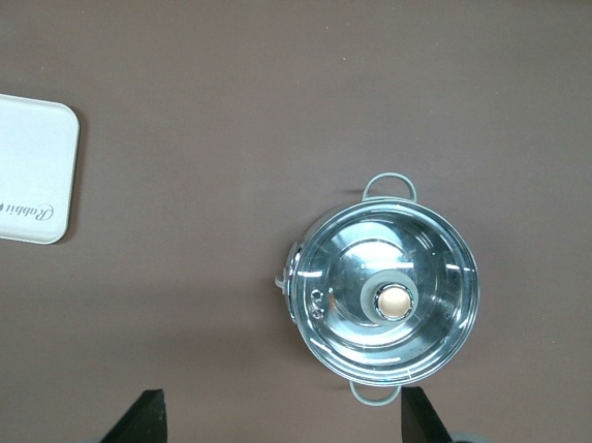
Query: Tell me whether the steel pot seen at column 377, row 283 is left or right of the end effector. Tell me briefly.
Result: Pretty sure it's right.
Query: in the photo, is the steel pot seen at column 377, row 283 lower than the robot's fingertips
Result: No.
